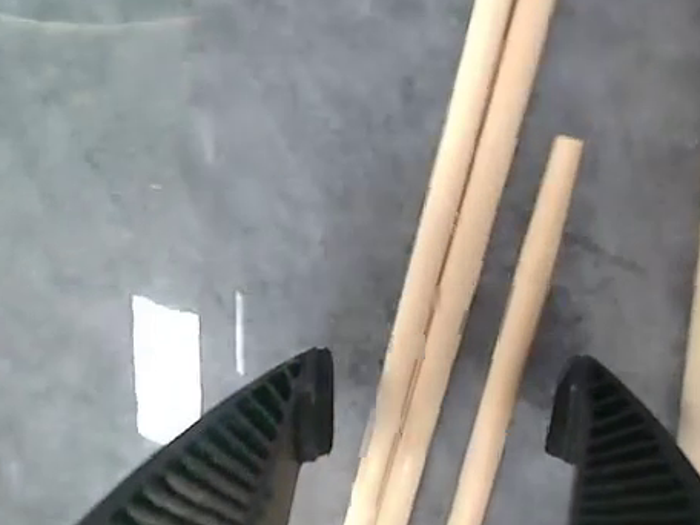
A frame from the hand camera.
Say whether the spot at pixel (134, 355) is located less than 170 mm from the camera that shot this. Reply YES or NO. -> YES.
If I'm looking through this camera, how far away is the spot at pixel (108, 71)? No need to be exact. -> Approx. 117 mm.
Where along the depth axis is the spot at pixel (496, 80), counting from the camera? No need to be exact. -> Approx. 110 mm.
76 mm: is the spot at pixel (240, 69) farther than that from the camera? Reply YES or NO. -> YES.
I'd like the distance from the camera to the spot at pixel (676, 29). No need to be exact. -> Approx. 106 mm.
The spot at pixel (132, 316) closer than 250 mm to the lens? Reply YES or NO. -> YES.
Tell me the distance from the camera to the spot at pixel (115, 135). No need to be exact. -> Approx. 119 mm.
how far apart the spot at pixel (240, 69) and the spot at pixel (134, 355)
No need to be exact. -> Approx. 54 mm.
